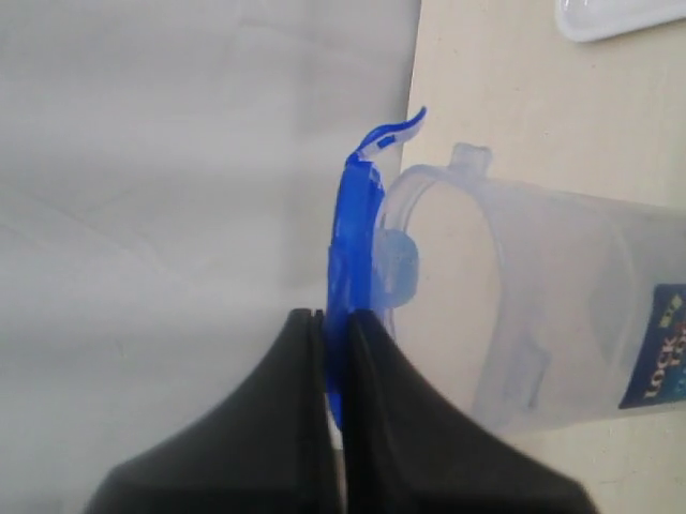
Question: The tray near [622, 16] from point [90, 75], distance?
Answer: 389 mm

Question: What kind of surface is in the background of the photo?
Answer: There is a plain greyish-white surface on the left and a pale beige one on the right.

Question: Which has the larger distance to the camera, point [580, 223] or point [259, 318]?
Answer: Point [259, 318]

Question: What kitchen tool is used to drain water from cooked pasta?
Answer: A colander

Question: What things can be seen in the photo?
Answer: Clear plastic container, blue plastic piece, dark gripper fingers, corner of a white object

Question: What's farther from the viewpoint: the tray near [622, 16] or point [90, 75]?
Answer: Point [90, 75]

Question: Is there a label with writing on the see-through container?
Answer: Yes, the container has a dark label with writing on it.

